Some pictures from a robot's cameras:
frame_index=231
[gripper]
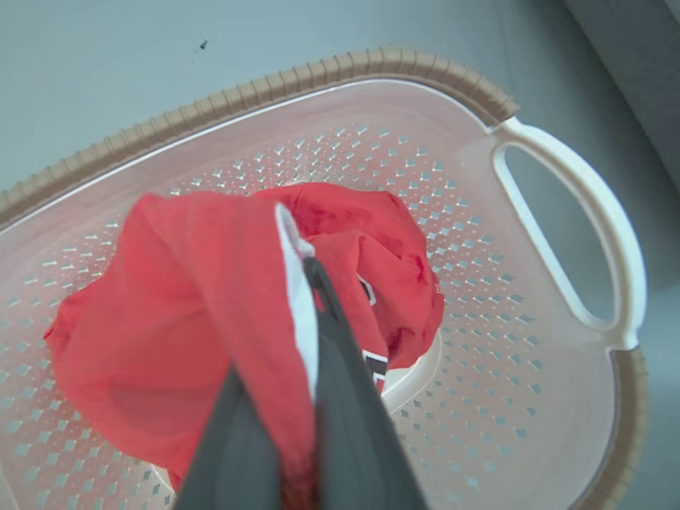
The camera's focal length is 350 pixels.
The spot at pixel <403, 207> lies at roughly 23.4 cm from the camera.
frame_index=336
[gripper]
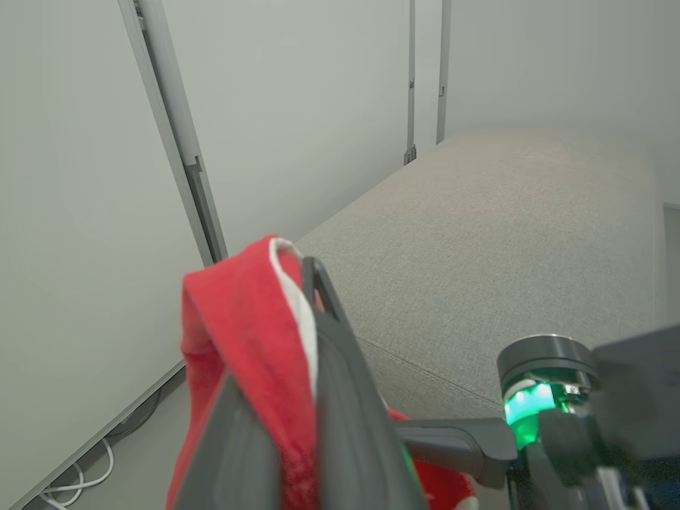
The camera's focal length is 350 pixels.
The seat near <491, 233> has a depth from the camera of 57.1 cm.
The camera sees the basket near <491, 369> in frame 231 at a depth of 23.2 cm.
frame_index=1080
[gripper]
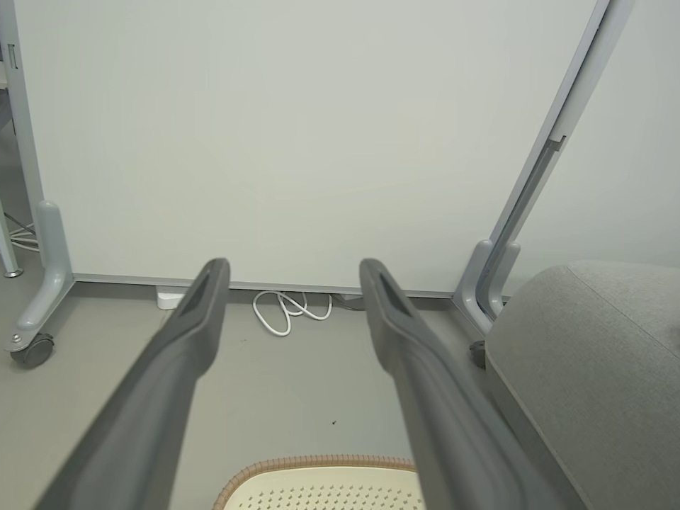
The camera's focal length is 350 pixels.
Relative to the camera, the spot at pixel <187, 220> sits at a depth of 67.4 cm.
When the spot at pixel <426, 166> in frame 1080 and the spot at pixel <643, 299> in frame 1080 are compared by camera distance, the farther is the spot at pixel <426, 166> in frame 1080.
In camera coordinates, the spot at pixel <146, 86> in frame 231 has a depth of 28.9 cm.
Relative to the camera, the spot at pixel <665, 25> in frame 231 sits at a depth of 25.0 cm.
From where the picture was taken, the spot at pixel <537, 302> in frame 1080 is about 60.7 cm away.
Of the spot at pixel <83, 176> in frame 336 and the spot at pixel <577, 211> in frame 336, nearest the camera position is the spot at pixel <83, 176> in frame 336.
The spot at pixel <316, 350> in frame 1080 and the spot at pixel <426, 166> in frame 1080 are 45.7 cm apart.
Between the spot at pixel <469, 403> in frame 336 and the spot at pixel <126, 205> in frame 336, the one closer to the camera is the spot at pixel <469, 403> in frame 336.
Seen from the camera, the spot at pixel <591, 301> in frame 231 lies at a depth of 33.1 cm.
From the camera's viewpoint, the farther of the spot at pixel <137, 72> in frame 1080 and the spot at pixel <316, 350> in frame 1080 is the spot at pixel <316, 350> in frame 1080.
